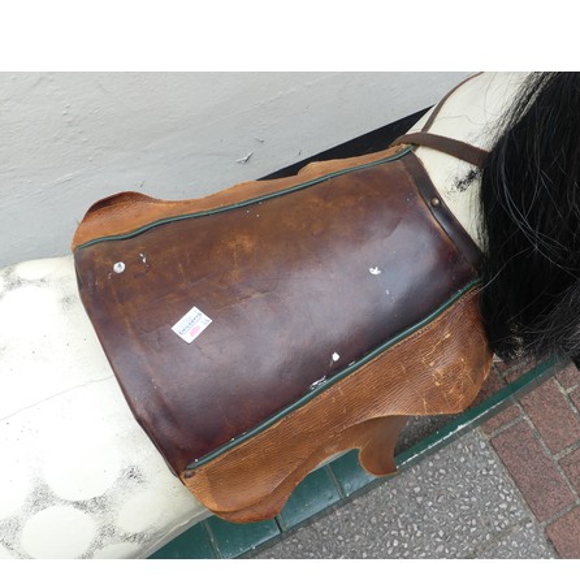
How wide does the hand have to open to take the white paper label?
Looks like 2.6 centimeters.
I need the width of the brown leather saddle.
Around 34.4 centimeters, I'd say.
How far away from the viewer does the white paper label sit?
The depth is 102.4 centimeters.
